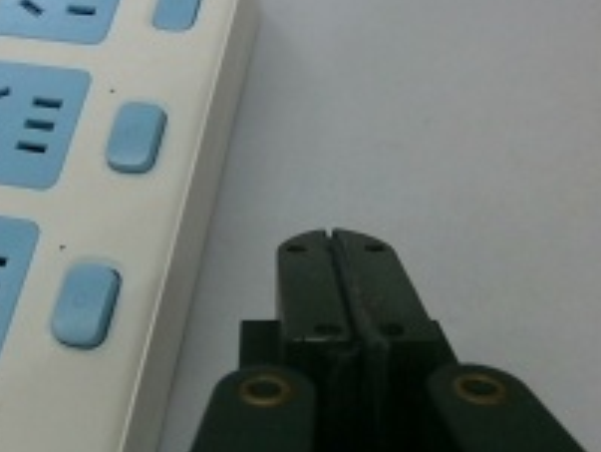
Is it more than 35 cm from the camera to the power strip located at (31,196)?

no

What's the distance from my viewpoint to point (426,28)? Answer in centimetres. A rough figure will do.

20 cm

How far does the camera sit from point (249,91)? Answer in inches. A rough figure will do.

8 in

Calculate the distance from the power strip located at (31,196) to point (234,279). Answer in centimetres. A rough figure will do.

5 cm

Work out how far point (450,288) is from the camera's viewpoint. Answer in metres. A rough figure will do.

0.17 m

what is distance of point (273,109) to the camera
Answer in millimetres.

193 mm

